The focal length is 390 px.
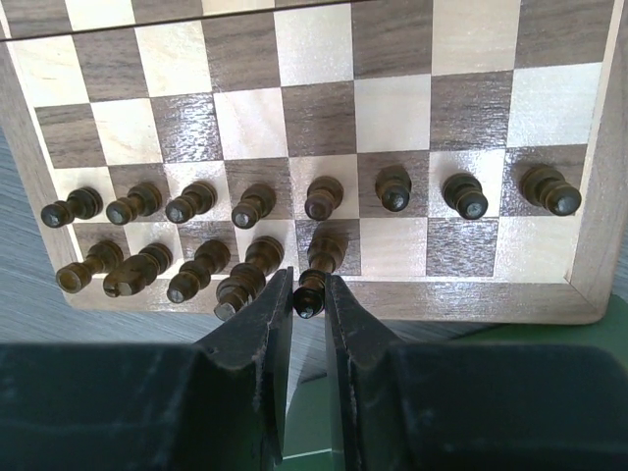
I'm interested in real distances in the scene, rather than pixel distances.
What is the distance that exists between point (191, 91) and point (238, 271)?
8.1cm

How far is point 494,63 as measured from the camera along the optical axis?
0.478 ft

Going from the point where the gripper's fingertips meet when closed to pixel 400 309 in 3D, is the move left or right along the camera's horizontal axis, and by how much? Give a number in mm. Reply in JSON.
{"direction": "right", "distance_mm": 45}

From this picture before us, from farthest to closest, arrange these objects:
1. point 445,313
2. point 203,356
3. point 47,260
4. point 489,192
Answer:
point 47,260, point 445,313, point 489,192, point 203,356

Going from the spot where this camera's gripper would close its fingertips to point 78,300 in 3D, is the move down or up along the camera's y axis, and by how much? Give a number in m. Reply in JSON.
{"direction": "down", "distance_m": 0.020}

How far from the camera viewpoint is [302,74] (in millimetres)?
158

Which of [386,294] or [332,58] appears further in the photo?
[386,294]

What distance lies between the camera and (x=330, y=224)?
0.592ft

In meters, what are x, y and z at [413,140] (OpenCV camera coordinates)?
(0.041, -0.039, 0.161)

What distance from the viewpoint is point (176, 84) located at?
167mm

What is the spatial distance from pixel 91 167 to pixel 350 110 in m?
0.13

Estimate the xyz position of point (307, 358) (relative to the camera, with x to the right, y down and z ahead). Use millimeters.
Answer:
(-5, 78, 242)

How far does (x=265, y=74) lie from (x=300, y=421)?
181 millimetres

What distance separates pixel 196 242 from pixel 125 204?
4.0 cm

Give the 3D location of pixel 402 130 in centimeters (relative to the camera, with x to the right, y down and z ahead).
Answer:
(3.6, -4.4, 16.0)

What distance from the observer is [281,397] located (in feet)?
0.32

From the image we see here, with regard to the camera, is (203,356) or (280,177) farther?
(280,177)

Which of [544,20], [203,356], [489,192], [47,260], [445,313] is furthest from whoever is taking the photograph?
[47,260]

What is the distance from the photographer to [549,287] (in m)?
0.18

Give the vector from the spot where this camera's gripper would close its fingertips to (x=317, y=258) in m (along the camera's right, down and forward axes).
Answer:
(0.004, -0.008, 0.016)

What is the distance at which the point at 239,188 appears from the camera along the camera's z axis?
0.18m

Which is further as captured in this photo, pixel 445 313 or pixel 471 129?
pixel 445 313

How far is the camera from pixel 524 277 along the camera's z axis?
176 millimetres

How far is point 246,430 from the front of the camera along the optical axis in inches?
2.41

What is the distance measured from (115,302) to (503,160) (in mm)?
214

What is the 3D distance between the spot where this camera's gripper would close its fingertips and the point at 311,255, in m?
0.02

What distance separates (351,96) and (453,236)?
0.08 m
